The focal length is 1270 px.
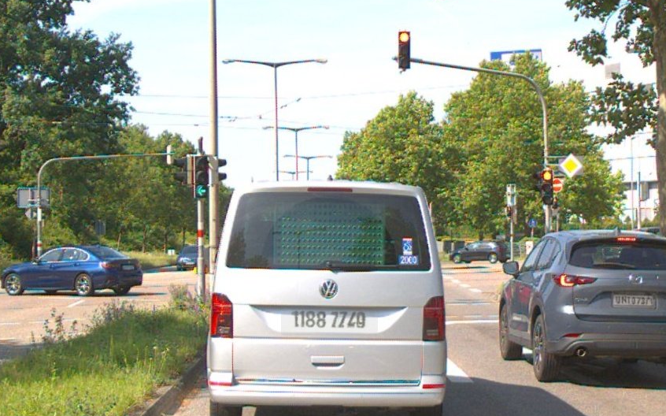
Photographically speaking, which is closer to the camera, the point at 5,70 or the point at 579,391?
the point at 579,391

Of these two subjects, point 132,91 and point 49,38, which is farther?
point 132,91

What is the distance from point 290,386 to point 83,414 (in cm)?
152

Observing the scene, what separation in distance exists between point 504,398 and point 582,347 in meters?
1.90

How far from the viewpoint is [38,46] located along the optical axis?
75.3 m

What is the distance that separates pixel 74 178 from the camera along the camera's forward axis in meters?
73.3

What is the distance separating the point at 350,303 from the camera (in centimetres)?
942

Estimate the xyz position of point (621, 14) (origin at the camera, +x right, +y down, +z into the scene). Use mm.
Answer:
(5698, -3636, 25050)

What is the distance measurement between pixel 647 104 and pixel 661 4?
5.99 feet

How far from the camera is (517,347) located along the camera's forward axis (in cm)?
1669

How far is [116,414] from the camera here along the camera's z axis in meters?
9.32

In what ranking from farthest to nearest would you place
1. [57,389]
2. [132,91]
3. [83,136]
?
[132,91], [83,136], [57,389]

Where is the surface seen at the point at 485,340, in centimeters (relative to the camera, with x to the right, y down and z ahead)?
(241, 200, 2007)

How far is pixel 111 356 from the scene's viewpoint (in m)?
13.0

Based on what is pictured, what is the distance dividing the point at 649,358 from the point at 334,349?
6.07m

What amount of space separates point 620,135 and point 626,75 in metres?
1.40

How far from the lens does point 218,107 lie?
1134 inches

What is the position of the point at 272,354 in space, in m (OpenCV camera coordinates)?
(-0.43, 1.01, 9.18)

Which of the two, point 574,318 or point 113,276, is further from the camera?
point 113,276

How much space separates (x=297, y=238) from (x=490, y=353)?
9.07 m

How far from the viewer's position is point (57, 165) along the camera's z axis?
71778mm

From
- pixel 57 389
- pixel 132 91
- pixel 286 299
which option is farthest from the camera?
pixel 132 91

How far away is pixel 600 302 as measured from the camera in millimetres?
13561
